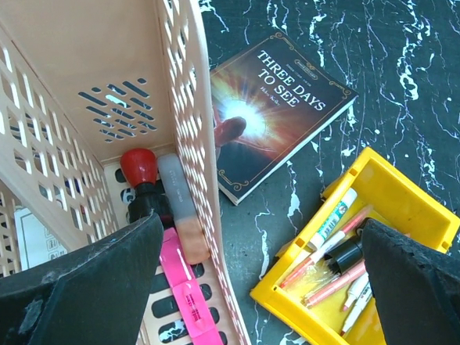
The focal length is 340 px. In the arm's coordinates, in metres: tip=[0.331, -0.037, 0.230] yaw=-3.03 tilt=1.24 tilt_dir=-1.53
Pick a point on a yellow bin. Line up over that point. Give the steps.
Yellow bin: at (407, 209)
Where the gripper would land: (223, 269)
Gap right in the picture: about 0.189 m
Gap up in the picture: about 0.065 m
Picture right, in the arm's axes = (cos(yaw), sin(yaw)) = (cos(-3.03), sin(-3.03)) = (-0.994, -0.111)
Picture up, in the arm's axes = (-sin(yaw), cos(yaw)) = (0.111, -0.994)
Move = gap right * picture right + gap up * picture up = 0.189 * (-0.994, -0.111) + 0.065 * (0.111, -0.994) = (-0.181, -0.086) m
Goal = tip + move = (0.331, -0.037) + (-0.181, -0.086) = (0.150, -0.123) m
Distance to move = sqrt((-0.181)^2 + (-0.086)^2) = 0.200 m
Already lined up (within 0.02 m)? 0.200 >= 0.02, so no
